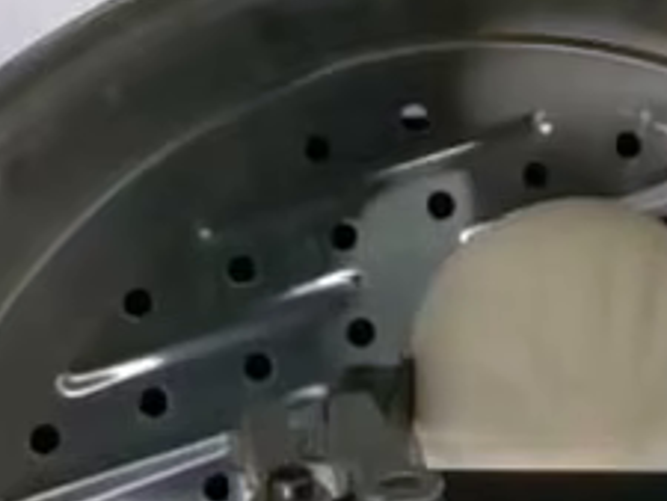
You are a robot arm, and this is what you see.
- How far back from the lens is the spot at (324, 143)?
- approximately 24.5 centimetres
- Is the spot at (508, 208) set back farther from the camera than the spot at (372, 466)? Return a boolean.
- true
- Which has the lower depth value, the spot at (591, 146) or the spot at (164, 60)?
- the spot at (164, 60)
- How far back from the lens is the spot at (283, 283)?
- approximately 24.0 centimetres
- The spot at (591, 146) is how far from the spot at (591, 42)?
- approximately 2.6 centimetres
- How far does the camera sit from the spot at (591, 42)?
- approximately 22.6 centimetres
